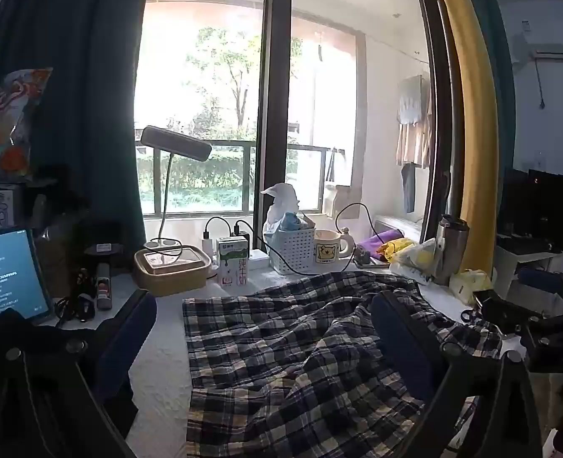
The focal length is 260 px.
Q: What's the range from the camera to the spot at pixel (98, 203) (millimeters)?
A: approximately 471mm
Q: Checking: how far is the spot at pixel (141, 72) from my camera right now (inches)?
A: approximately 55.1in
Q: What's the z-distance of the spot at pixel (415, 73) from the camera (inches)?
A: approximately 65.7in
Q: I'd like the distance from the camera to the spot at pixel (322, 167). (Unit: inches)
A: approximately 98.3in
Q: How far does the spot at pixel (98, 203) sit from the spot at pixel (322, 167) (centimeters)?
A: approximately 225.5cm
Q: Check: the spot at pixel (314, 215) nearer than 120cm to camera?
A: no
